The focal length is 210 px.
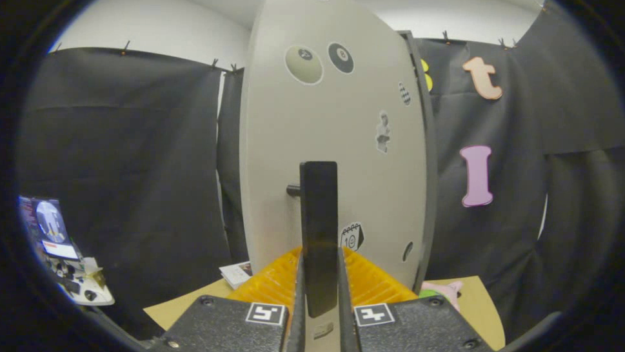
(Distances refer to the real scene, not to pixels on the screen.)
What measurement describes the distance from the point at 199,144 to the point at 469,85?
1441 mm

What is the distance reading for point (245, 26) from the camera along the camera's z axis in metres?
1.473

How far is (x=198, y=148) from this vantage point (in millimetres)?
1049

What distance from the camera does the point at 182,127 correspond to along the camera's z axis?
97.4 cm

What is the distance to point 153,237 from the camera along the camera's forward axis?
0.828 meters

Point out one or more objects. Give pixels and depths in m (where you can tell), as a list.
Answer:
- lit screen [54,232]
- black vertical bar handle [319,223]
- small booklet [236,271]: 0.756 m
- shoe cabinet door [341,145]

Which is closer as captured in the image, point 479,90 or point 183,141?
point 479,90

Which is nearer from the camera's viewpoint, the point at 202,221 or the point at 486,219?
the point at 486,219

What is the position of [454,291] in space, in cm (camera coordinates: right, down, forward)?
(48.2, 46.3, 49.7)

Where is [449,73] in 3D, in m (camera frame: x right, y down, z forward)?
(0.652, -0.567, 0.744)

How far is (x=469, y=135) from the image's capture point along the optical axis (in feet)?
2.393

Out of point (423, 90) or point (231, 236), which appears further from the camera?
point (231, 236)

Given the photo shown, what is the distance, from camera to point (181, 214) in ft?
3.126

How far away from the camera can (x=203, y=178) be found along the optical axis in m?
1.062

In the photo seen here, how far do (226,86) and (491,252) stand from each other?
187.0 centimetres

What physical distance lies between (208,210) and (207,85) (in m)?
0.852

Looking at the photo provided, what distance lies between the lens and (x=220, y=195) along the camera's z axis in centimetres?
114.6

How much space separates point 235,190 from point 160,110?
2.189ft
